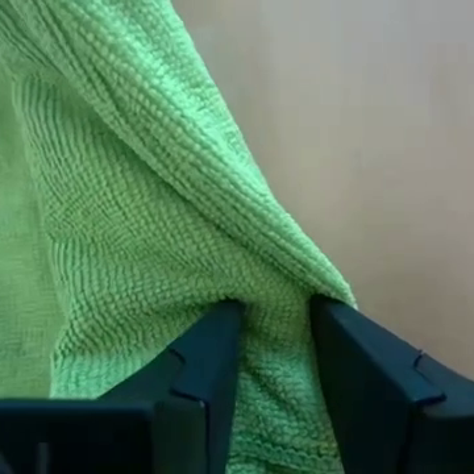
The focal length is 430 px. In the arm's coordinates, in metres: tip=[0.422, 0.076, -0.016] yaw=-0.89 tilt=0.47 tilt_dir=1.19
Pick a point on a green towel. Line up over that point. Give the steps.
Green towel: at (274, 316)
Spot straight below the gripper: (278, 315)
Error right in the image ≈ 0.001 m
Error up in the image ≈ 0.001 m
Image right, in the arm's axes = (cos(yaw), sin(yaw)) = (cos(-0.89), sin(-0.89)) = (0.629, -0.777)
Image up, in the arm's axes = (-sin(yaw), cos(yaw)) = (0.777, 0.629)
Move = error right × image right + error up × image up = 0.001 × (0.629, -0.777) + 0.001 × (0.777, 0.629) = (0.001, 0.000) m
New position = tip + move = (0.422, 0.076) + (0.001, 0.000) = (0.423, 0.076) m
Distance to move = √(0.001² + 0.000²) = 0.001 m
Lined up before moving (within 0.02 m)? 0.001 < 0.02, so yes
